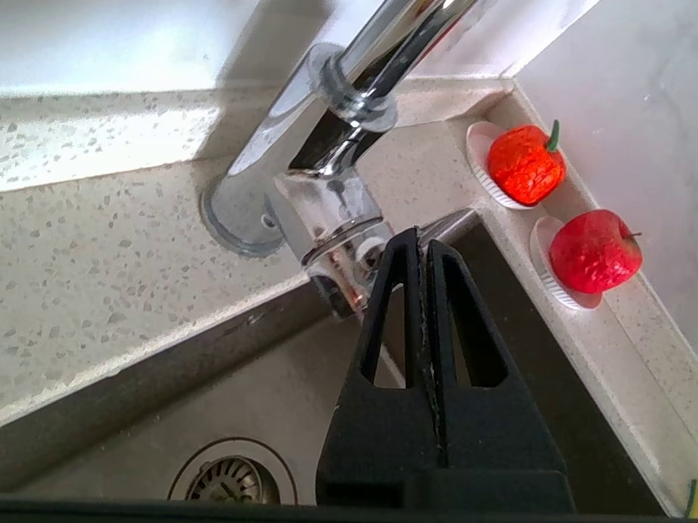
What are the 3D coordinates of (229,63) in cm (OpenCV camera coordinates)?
(-5.9, -9.8, 23.8)

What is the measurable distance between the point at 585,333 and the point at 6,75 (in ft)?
1.569

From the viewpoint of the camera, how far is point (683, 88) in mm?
426

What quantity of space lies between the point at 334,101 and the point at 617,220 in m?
0.360

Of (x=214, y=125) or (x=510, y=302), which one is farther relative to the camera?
(x=510, y=302)

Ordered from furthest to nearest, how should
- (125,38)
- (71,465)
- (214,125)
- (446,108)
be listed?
(446,108)
(71,465)
(214,125)
(125,38)

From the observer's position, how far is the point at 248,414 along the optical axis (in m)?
0.456

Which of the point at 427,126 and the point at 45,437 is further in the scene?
the point at 427,126

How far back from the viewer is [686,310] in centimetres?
47.3

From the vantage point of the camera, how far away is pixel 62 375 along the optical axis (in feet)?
0.620

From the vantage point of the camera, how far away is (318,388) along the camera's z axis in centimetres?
51.3

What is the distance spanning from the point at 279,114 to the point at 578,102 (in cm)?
39.4

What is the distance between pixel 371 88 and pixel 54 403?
0.593ft

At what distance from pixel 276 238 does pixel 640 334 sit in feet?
1.427

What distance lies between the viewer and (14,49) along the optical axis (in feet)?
0.553

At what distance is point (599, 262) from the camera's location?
1.430ft

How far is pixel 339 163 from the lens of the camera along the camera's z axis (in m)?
0.223

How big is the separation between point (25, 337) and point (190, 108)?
0.407 ft

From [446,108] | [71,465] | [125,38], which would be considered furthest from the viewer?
[446,108]

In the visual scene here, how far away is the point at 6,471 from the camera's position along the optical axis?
0.854ft

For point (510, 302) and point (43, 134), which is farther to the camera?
point (510, 302)

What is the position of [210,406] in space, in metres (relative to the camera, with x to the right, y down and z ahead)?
(-0.127, 0.133, 0.439)

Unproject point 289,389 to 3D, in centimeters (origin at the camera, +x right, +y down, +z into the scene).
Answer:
(-6.2, 13.3, 49.3)
